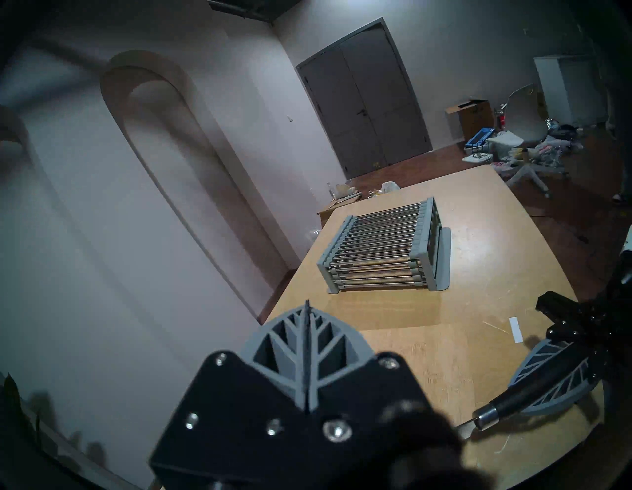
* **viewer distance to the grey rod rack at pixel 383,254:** 450 mm.
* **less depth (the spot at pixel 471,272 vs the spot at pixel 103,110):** The spot at pixel 471,272.
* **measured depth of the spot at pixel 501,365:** 258 mm.
